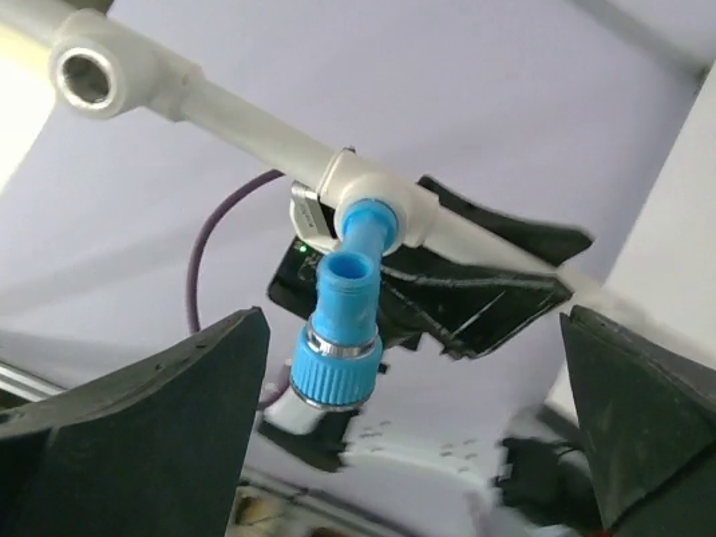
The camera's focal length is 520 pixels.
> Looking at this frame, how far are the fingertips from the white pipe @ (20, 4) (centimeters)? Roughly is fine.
25 centimeters in a straight line.
